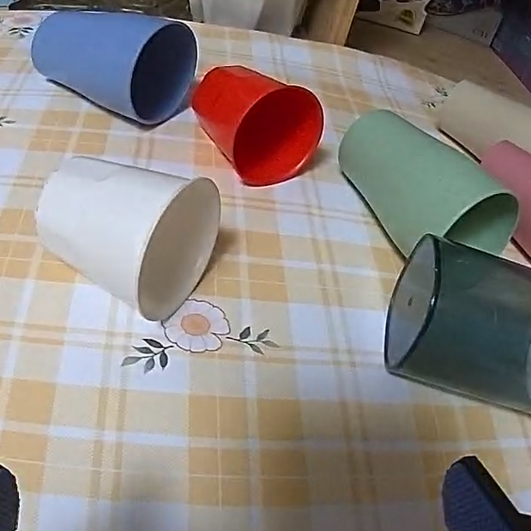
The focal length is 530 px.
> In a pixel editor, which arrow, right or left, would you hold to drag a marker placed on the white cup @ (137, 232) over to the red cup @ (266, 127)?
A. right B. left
A
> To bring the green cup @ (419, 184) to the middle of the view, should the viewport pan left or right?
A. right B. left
A
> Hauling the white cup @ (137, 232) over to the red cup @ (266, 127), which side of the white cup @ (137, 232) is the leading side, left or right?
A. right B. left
A
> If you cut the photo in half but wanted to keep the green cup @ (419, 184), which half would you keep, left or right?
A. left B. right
B
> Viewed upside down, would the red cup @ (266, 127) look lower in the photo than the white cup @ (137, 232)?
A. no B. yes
B
